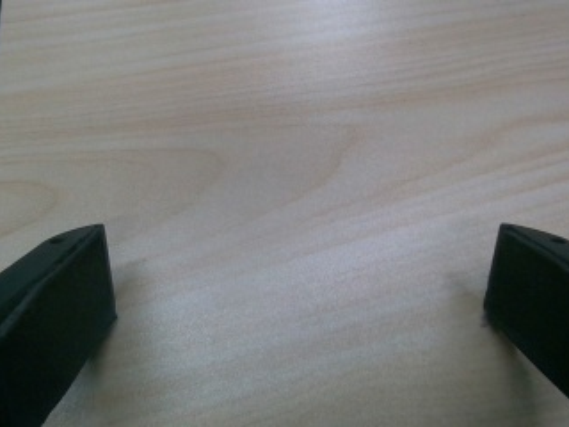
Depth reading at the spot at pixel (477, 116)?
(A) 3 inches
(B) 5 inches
(B)
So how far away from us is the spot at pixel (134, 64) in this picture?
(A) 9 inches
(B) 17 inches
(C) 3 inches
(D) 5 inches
(D)
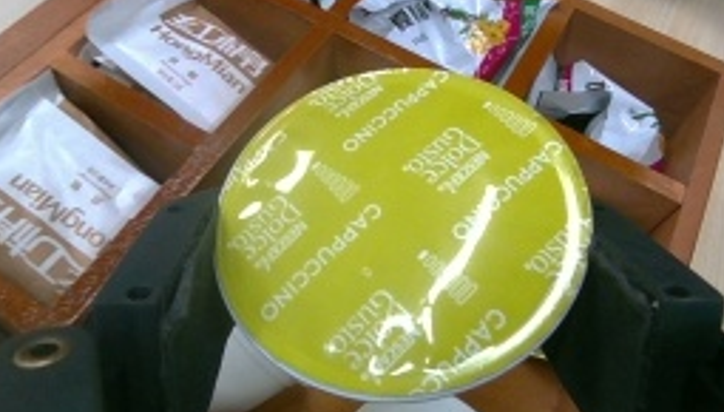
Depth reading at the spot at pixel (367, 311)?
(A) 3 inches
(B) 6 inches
(A)
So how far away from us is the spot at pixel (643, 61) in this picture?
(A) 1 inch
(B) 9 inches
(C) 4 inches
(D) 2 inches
(B)
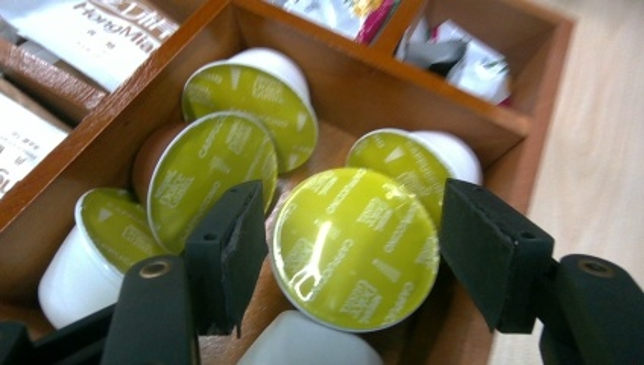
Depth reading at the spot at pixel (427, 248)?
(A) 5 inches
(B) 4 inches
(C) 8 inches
(B)
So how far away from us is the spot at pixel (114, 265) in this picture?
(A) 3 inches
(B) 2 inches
(A)
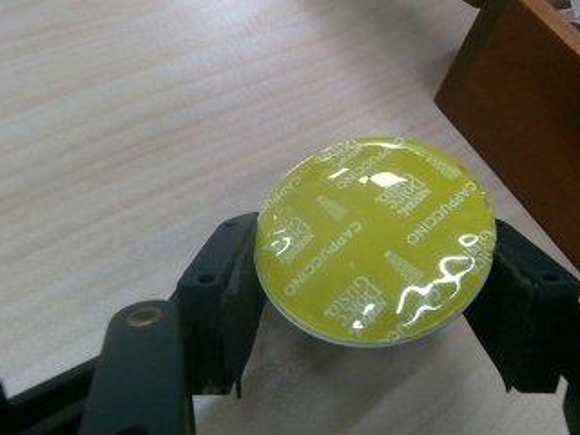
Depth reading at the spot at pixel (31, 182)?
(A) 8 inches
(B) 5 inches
(B)
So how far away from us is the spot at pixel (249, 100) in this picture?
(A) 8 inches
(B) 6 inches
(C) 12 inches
(B)
